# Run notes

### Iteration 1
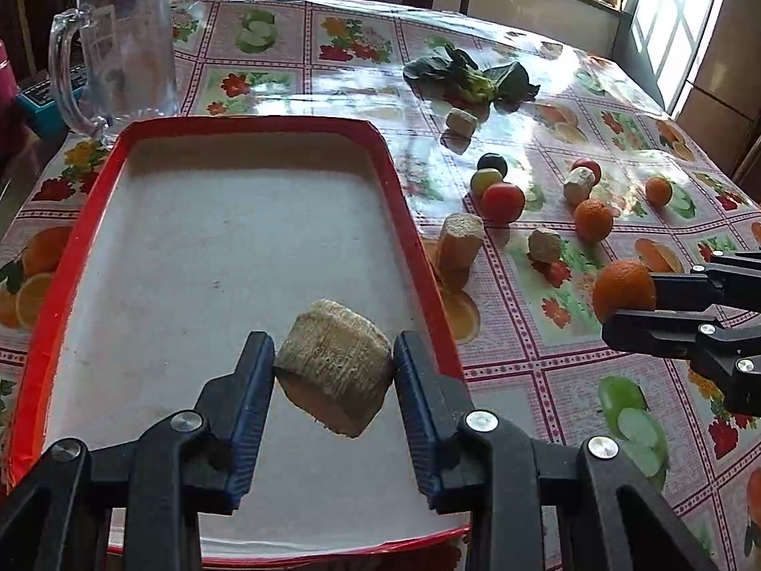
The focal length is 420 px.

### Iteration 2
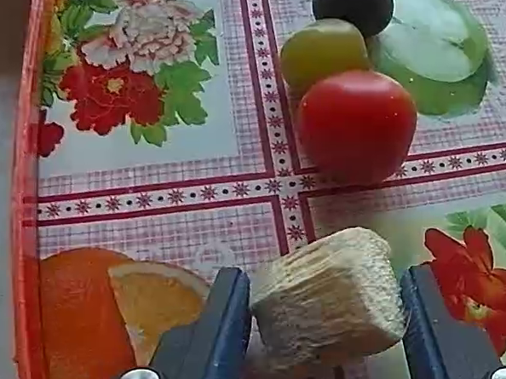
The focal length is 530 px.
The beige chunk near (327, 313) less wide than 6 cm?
Yes.
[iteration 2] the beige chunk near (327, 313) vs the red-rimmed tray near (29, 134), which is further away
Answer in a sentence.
The red-rimmed tray, it's more distant.
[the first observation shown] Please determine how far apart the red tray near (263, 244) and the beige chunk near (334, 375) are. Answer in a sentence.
I'd say 16.4 cm.
